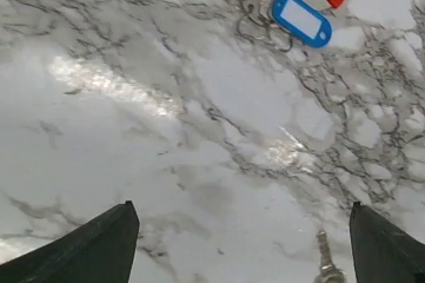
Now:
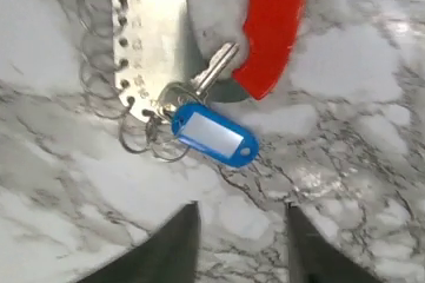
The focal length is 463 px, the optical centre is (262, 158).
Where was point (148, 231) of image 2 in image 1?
[240, 128]
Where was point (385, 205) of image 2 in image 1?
[411, 112]
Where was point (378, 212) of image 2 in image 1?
[407, 118]
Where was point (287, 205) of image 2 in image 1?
[345, 109]
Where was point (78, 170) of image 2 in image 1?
[191, 68]
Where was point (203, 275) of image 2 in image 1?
[279, 174]
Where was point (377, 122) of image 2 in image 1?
[402, 44]
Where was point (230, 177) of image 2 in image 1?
[305, 81]
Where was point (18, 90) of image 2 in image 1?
out of view
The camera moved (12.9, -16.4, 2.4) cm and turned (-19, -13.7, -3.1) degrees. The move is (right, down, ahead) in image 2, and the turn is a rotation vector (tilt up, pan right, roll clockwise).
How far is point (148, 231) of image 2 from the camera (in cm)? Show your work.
Same point in image 1: (240, 128)
Lens distortion: small
Corrected for the turn = (240, 128) rotated by (19, 13.7, 3.1) degrees = (362, -37)
Shift in y = -37 - 231 = -268 px
Pixels from centre = -37 - 158 = -195 px
Depth = (focal length · move down - pixels from centre · move ahead) / shift = (463 · (-16.4) - (-195) · 2.4) / (-268) = (-7593.2 - (-468)) / (-268) = -7125.2 / (-268) = 26.6 cm
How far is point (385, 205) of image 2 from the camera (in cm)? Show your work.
Same point in image 1: (411, 112)
Lens distortion: small
Corrected for the turn = (411, 112) rotated by (19, 13.7, 3.1) degrees = (578, -59)
Shift in y = -59 - 205 = -264 px
Pixels from centre = -59 - 158 = -217 px
Depth = (focal length · move down - pixels from centre · move ahead) / shift = (463 · (-16.4) - (-217) · 2.4) / (-264) = (-7593.2 - (-520.8)) / (-264) = -7072.4 / (-264) = 26.8 cm
